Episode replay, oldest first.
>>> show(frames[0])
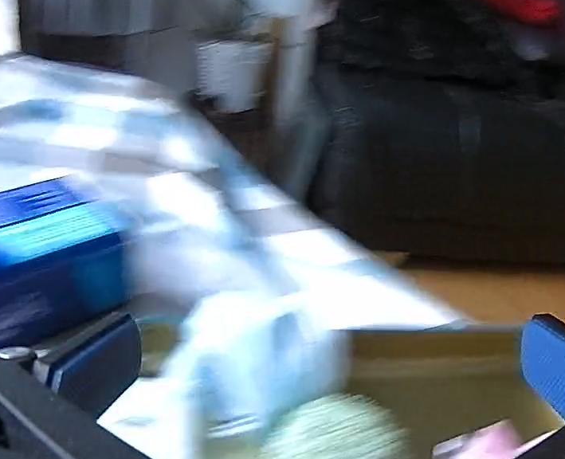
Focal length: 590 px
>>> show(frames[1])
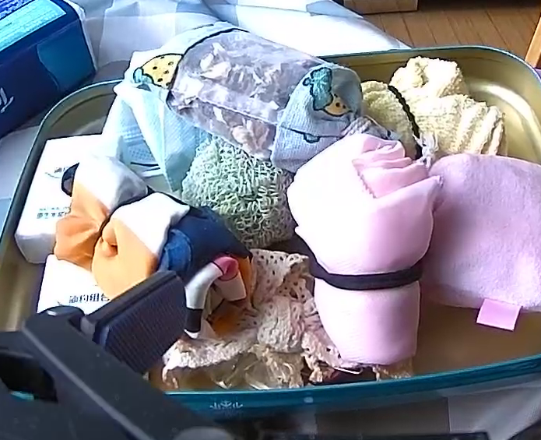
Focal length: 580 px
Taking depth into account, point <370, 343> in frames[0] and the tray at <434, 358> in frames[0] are 4.3 centimetres apart.
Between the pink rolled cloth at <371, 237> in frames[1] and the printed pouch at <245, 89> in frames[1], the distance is 9.5 centimetres.
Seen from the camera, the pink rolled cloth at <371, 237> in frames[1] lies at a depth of 20.9 centimetres.
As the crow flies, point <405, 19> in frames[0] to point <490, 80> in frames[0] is 24.1 centimetres.
